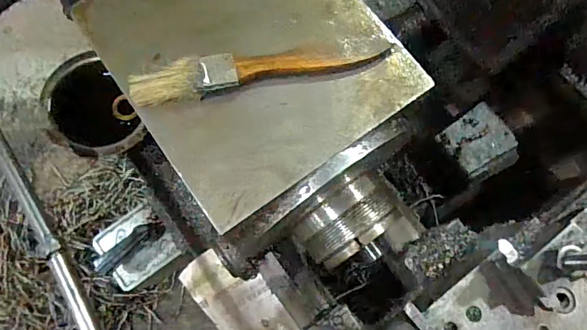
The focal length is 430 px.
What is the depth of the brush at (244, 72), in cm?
24.5
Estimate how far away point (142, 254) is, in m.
0.546
